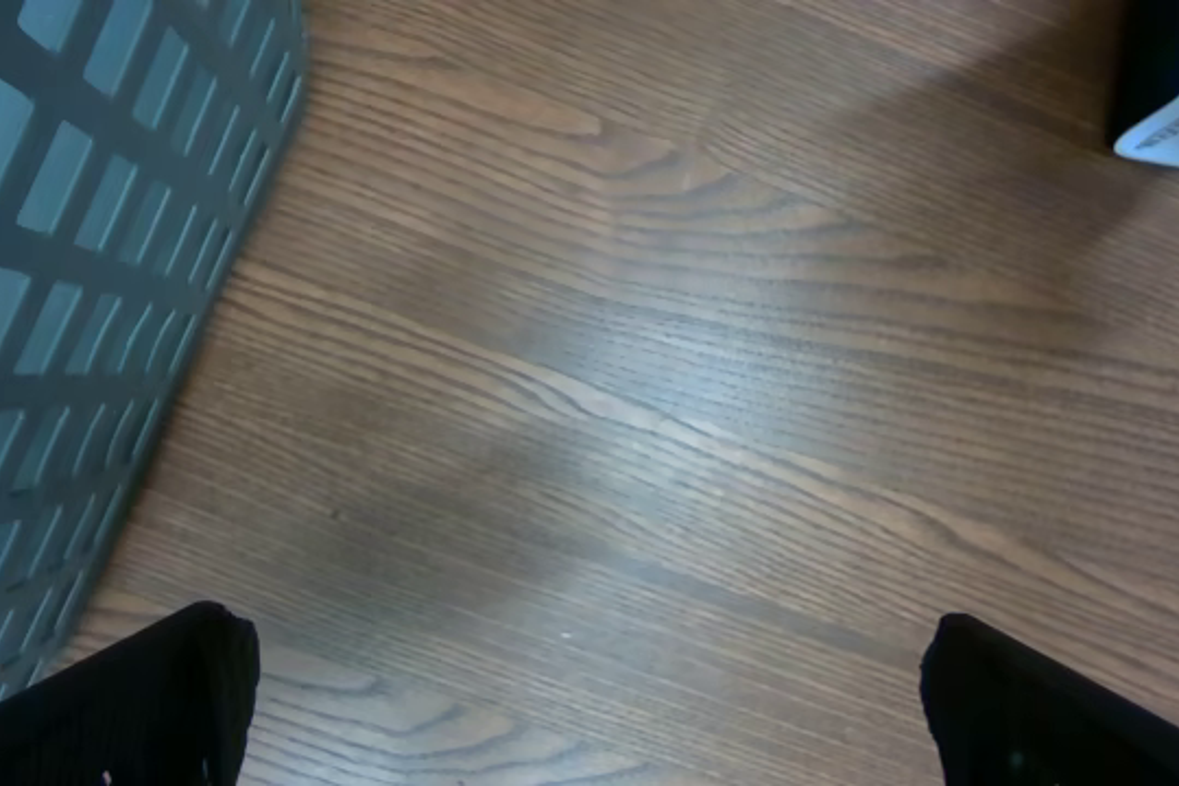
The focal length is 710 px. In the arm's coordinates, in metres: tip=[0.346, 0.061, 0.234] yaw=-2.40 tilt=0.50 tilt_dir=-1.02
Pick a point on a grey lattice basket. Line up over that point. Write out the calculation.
Grey lattice basket: pixel (36, 284)
Spot straight below the gripper: (529, 483)
Error right in the image ≈ -0.126 m
Error up in the image ≈ 0.062 m
Image right, in the arm's axes = (cos(yaw), sin(yaw)) = (cos(-2.40), sin(-2.40)) = (-0.737, -0.675)
Image up, in the arm's axes = (-sin(yaw), cos(yaw)) = (0.675, -0.737)
Move = error right × image right + error up × image up = -0.126 × (-0.737, -0.675) + 0.062 × (0.675, -0.737) = (0.135, 0.039) m
New position = tip + move = (0.346, 0.061) + (0.135, 0.039) = (0.481, 0.100) m
Distance to move = √(0.135² + 0.039²) = 0.141 m
Already lined up (within 0.02 m)? 0.141 ≥ 0.02, so no
